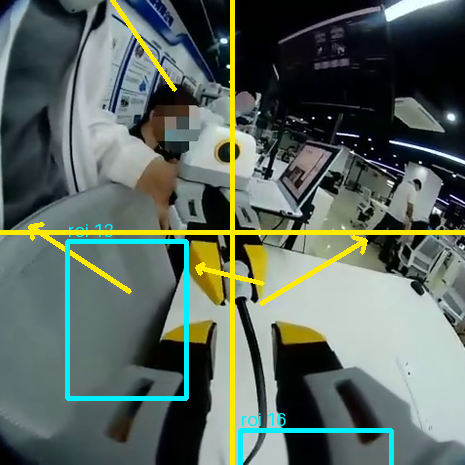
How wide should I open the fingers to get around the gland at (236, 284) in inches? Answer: about 0.8 inches
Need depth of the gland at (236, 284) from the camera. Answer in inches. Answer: about 5.8 inches
